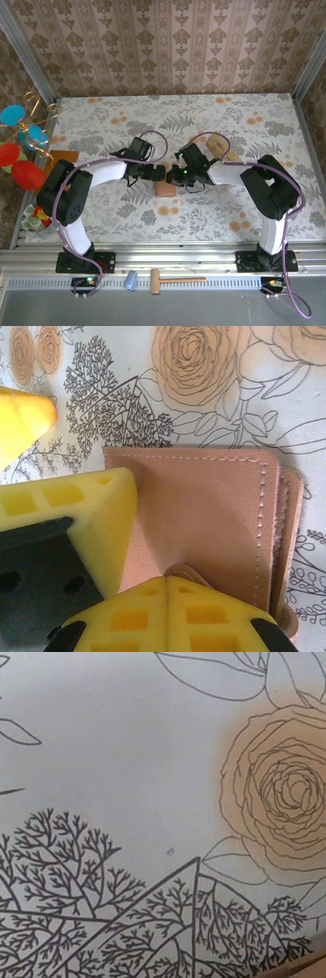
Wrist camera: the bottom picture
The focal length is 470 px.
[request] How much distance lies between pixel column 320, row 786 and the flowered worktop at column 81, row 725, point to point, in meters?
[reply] 0.057
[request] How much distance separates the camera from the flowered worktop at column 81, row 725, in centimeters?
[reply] 10.0
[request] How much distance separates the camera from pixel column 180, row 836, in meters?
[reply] 0.104
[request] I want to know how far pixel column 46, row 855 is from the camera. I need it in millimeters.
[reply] 96
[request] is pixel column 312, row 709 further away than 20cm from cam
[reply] no
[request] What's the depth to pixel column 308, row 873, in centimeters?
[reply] 11.2
